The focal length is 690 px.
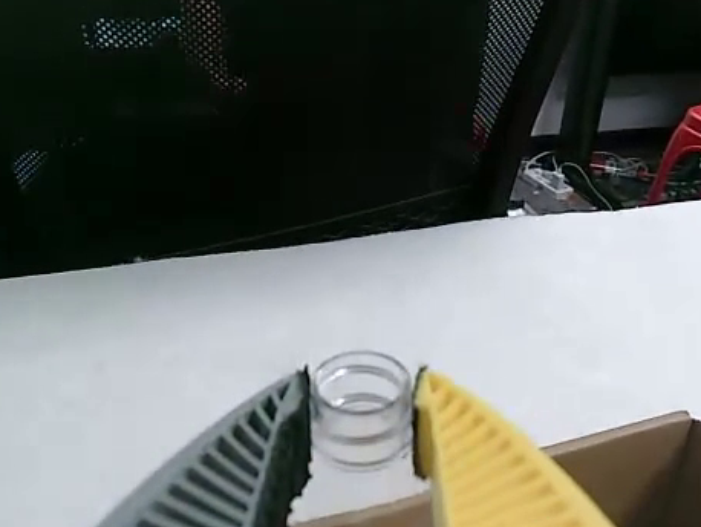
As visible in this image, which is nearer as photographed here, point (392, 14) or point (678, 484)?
point (678, 484)

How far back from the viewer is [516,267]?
1.417 feet

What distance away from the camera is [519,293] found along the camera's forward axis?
406mm

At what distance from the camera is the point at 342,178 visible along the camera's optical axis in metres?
0.616

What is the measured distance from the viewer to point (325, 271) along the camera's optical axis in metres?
0.430

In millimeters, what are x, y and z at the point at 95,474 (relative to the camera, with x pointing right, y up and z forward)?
(-102, -84, 283)

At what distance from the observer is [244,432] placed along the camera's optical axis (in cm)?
10.7

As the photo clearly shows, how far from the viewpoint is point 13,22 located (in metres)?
0.454

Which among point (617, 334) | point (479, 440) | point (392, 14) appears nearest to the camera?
point (479, 440)

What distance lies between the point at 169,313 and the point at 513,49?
37.6 cm

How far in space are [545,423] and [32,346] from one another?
0.256 meters

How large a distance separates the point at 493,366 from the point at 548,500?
0.262 meters

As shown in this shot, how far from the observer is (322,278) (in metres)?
0.425

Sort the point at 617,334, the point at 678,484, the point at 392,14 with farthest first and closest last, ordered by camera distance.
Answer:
the point at 392,14, the point at 617,334, the point at 678,484

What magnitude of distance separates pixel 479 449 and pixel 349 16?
47.4 cm

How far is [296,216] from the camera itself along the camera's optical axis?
617mm

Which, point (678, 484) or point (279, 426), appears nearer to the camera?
point (279, 426)

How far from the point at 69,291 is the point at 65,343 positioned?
0.054m

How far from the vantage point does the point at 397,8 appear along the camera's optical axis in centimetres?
53.2

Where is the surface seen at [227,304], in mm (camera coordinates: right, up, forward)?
(-70, -23, 399)

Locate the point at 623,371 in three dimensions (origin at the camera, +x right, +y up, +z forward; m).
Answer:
(0.136, -0.054, 0.339)

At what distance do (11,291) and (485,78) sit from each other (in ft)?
1.330

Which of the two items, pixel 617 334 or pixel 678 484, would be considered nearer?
pixel 678 484
